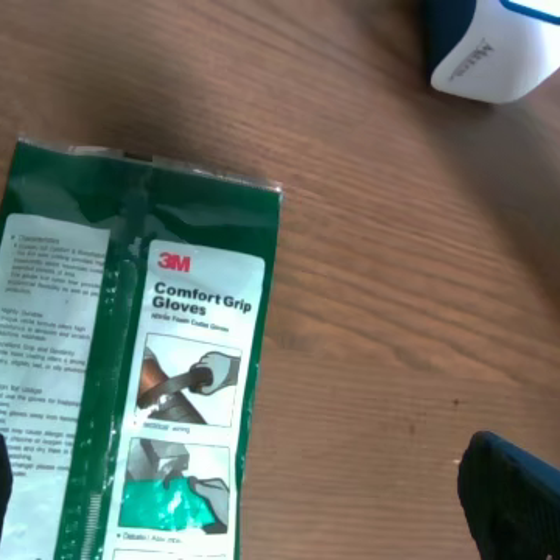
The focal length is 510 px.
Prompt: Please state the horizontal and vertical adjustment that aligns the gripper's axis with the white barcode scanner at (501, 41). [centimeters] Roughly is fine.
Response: The gripper should go 18 cm to the right and 7 cm up.

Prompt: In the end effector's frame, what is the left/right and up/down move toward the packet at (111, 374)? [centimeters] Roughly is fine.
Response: In the tool frame, pointing the fingers straight at the packet at (111, 374) calls for a shift of 5 cm to the left and 7 cm down.

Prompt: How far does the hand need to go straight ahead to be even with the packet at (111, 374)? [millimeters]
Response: Close to 118 mm.

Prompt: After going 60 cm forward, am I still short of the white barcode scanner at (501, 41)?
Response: nope

